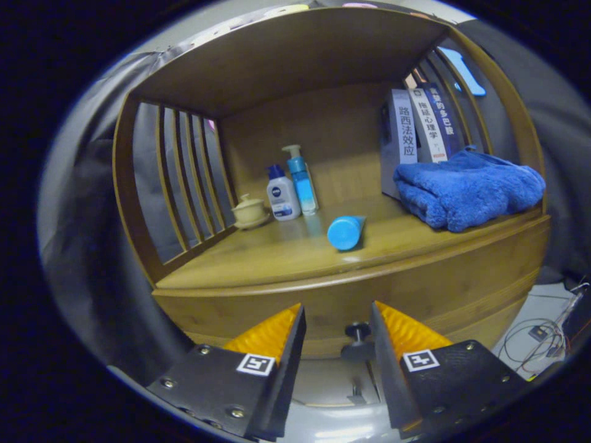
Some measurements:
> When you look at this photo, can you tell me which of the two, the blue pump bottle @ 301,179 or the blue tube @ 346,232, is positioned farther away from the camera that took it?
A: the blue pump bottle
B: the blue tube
A
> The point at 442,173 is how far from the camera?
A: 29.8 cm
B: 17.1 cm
B
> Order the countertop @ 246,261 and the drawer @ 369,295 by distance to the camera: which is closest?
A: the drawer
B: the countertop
A
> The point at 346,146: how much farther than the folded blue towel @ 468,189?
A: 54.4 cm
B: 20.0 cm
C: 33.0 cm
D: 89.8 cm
C
